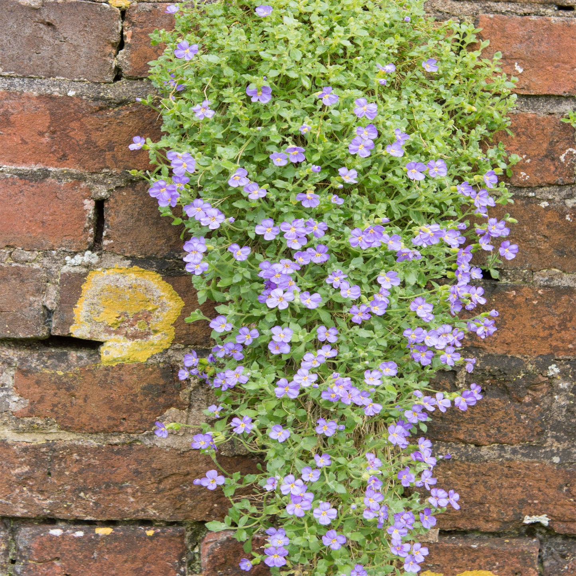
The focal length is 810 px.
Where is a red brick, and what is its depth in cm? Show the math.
Location: (99, 396)
Opposite edges: (19, 395), (178, 396)
Size in pixels = √((178 - 19)² + (396 - 395)²) = 159 px
Physical size ≈ 13.5 cm
Depth = focal length · physical size / size in pixels = 810 · 13.5 / 159 = 68.8 cm
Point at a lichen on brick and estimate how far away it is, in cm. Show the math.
Location: (126, 313)
Opposite edges: (75, 309), (176, 318)
Size in pixels = √((176 - 75)² + (318 - 309)²) = 101 px
Physical size ≈ 8.7 cm
Depth = focal length · physical size / size in pixels = 810 · 8.7 / 101 = 69.8 cm
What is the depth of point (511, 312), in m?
0.70
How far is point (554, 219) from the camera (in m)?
0.70
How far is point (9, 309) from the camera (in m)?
0.69
